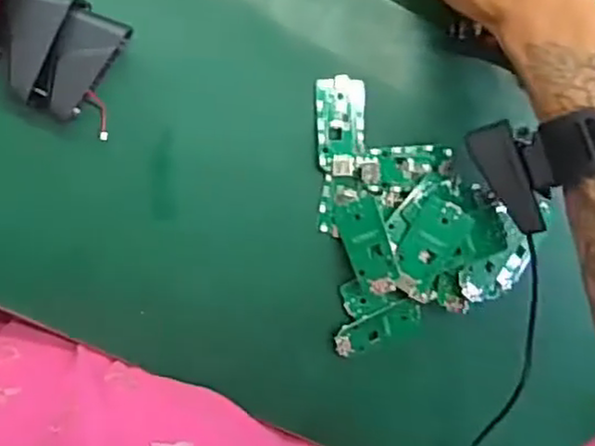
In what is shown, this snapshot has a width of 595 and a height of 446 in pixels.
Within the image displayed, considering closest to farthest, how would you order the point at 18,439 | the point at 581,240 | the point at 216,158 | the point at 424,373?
1. the point at 18,439
2. the point at 581,240
3. the point at 216,158
4. the point at 424,373

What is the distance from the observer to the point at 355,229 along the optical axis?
1.489 feet

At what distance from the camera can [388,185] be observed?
461 millimetres

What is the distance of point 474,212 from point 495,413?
14.8 centimetres

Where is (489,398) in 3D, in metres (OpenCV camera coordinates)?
(0.134, 0.123, 0.498)

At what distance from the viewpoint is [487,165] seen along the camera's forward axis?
1.403 ft

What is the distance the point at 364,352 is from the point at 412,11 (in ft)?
0.776

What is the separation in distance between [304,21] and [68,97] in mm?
161

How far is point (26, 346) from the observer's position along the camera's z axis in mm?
432

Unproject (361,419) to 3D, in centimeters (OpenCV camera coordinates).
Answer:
(4.5, 14.4, 50.7)

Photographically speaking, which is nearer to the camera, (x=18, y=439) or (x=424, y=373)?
(x=18, y=439)

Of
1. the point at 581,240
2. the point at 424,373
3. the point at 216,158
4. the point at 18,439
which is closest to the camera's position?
the point at 18,439

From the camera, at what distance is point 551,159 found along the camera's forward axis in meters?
0.400

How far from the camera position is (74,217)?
42.0 cm

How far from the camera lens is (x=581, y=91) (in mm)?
382

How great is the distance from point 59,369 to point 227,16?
247mm

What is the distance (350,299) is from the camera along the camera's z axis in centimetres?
47.4

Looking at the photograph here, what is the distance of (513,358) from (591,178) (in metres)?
0.156

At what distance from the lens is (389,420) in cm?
51.1

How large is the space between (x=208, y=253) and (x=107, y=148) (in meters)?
0.097

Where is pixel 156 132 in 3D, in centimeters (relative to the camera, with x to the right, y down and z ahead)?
(-9.1, -5.8, 42.2)

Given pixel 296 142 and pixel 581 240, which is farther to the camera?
pixel 296 142

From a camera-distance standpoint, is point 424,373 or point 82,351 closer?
point 82,351
